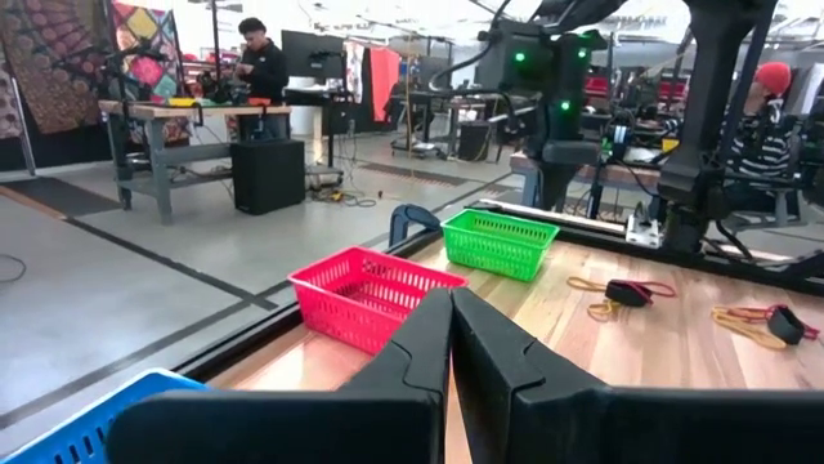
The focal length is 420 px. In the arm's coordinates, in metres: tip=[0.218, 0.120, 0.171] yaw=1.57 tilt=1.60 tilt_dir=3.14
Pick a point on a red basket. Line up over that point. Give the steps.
Red basket: at (362, 289)
Spot straight below the gripper: below the picture
Gap right in the picture ≈ -0.065 m
Gap up in the picture ≈ 0.348 m
Picture right, in the arm's axes = (cos(yaw), sin(yaw)) = (cos(1.57), sin(1.57)) = (0.001, 1.000)
Picture up, in the arm's axes = (-sin(yaw), cos(yaw)) = (-1.000, 0.001)
Move = gap right × picture right + gap up × picture up = -0.065 × (0.001, 1.000) + 0.348 × (-1.000, 0.001) = (-0.348, -0.065) m
Target = tip + move = (0.218, 0.120) + (-0.348, -0.065) = (-0.130, 0.055) m
Length of the move = √((-0.348)² + (-0.065)²) = 0.354 m
Lined up already (within 0.02 m)? 0.354 ≥ 0.02, so no
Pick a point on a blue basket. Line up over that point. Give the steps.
Blue basket: at (72, 442)
Spot straight below the gripper: below the picture
Gap right in the picture ≈ -0.193 m
Gap up in the picture ≈ 0.082 m
Picture right, in the arm's axes = (cos(yaw), sin(yaw)) = (cos(1.57), sin(1.57)) = (0.001, 1.000)
Picture up, in the arm's axes = (-sin(yaw), cos(yaw)) = (-1.000, 0.001)
Move = gap right × picture right + gap up × picture up = -0.193 × (0.001, 1.000) + 0.082 × (-1.000, 0.001) = (-0.082, -0.193) m
Target = tip + move = (0.218, 0.120) + (-0.082, -0.193) = (0.136, -0.073) m
Length of the move = √((-0.082)² + (-0.193)²) = 0.210 m
Lined up already (within 0.02 m)? 0.210 ≥ 0.02, so no
